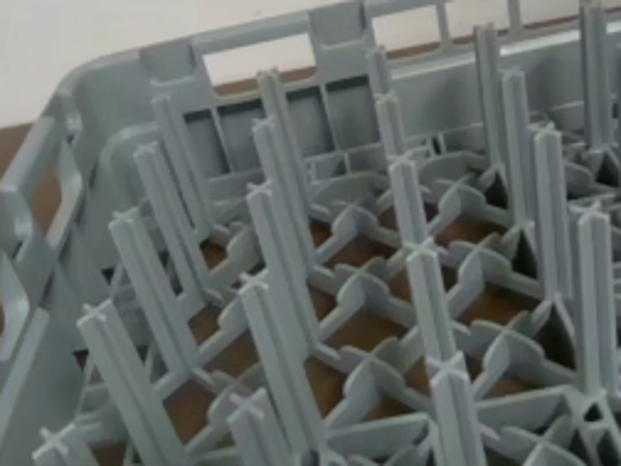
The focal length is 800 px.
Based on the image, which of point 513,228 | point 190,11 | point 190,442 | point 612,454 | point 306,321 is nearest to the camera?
point 612,454

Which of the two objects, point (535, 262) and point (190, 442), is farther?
point (535, 262)

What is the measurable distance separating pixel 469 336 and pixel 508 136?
9.5 cm

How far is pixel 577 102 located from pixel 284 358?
0.256 metres

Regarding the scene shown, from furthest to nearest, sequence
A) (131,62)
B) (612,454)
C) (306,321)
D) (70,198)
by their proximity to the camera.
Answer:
1. (131,62)
2. (70,198)
3. (306,321)
4. (612,454)

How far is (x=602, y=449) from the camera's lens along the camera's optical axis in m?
0.269

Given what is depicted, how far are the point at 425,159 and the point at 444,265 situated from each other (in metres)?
0.085

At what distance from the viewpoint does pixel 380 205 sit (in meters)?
0.414

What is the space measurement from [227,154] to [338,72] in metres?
0.082

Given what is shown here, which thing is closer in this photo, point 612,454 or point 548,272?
point 612,454

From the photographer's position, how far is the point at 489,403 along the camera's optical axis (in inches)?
11.33

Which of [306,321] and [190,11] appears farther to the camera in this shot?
[190,11]

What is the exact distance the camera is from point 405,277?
0.372 metres

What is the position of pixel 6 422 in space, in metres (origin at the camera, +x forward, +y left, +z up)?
(0.289, 0.105, -0.065)

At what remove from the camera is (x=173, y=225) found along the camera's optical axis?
0.389m

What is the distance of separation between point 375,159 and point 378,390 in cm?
17.3

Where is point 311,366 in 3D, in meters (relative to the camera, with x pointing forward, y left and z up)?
(0.340, -0.001, -0.054)

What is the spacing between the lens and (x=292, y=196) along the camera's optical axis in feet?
1.309

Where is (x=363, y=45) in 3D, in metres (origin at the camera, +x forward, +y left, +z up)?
(0.431, -0.029, 0.103)

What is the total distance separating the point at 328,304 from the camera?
1.221ft

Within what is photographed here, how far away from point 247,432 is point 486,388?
11.7cm

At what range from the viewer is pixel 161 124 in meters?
0.434

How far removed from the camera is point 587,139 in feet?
1.351
